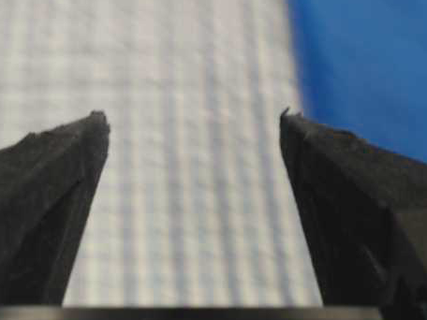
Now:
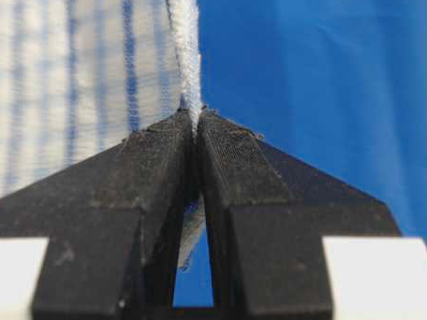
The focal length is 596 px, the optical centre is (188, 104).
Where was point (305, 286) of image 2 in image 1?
on the gripper
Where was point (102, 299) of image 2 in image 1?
on the gripper
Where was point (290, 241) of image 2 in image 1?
on the gripper
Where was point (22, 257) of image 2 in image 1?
moved
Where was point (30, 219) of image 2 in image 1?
on the gripper
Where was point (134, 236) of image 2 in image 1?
on the gripper
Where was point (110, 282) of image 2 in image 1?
on the gripper
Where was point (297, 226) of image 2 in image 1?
on the gripper
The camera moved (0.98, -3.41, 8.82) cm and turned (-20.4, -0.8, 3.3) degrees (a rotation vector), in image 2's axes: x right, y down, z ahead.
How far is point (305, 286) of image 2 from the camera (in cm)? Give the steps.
In image 1: it moves with the camera, so can't triangulate
Depth ~ 6.9 cm
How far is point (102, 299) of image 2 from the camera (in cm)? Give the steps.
In image 1: it moves with the camera, so can't triangulate
Depth ~ 6.8 cm
